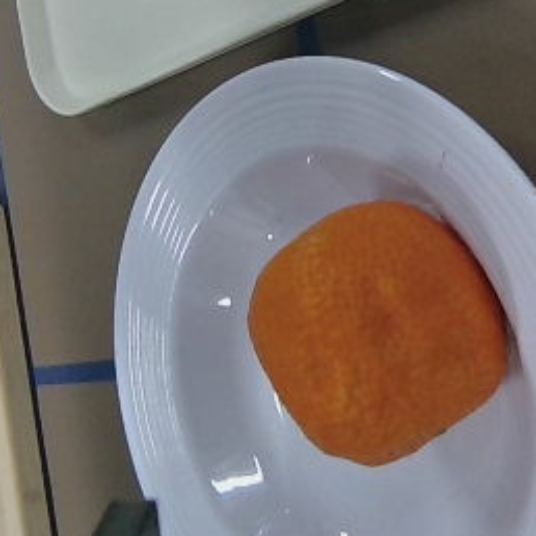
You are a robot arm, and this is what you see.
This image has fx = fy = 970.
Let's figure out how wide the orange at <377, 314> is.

6.7 cm.

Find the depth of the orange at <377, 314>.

25.9 cm.

